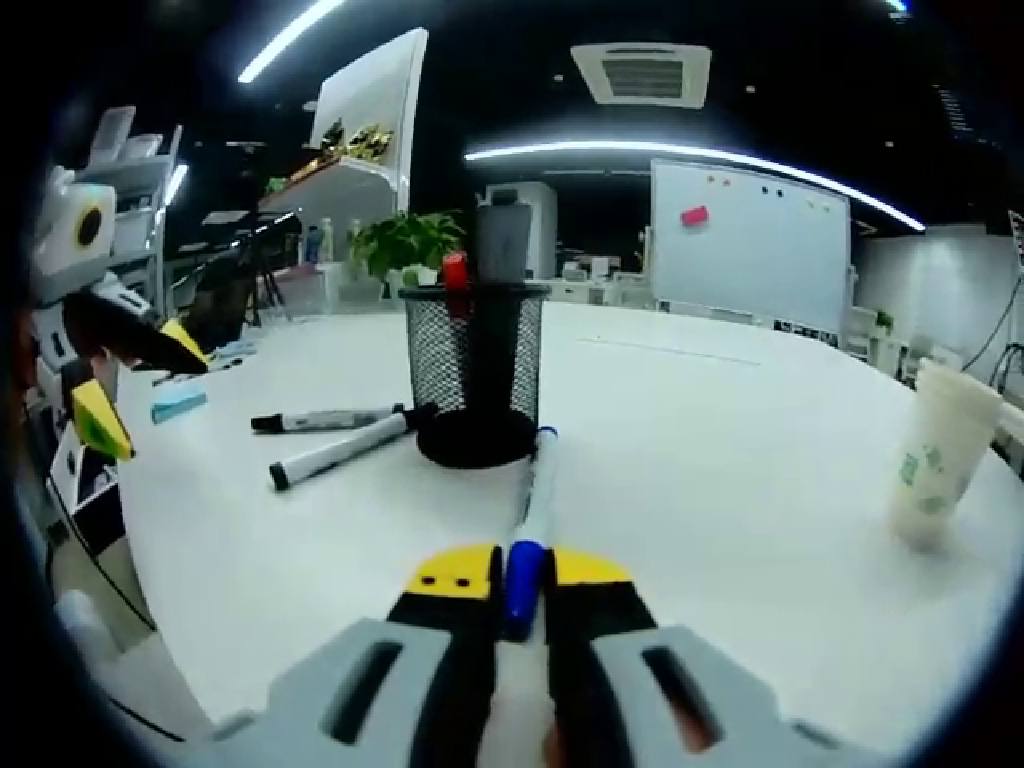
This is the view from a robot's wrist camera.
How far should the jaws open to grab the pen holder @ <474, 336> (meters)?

0.070 meters

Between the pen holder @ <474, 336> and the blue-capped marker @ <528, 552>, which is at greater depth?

The pen holder

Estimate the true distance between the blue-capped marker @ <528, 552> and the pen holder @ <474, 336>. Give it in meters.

0.100 meters

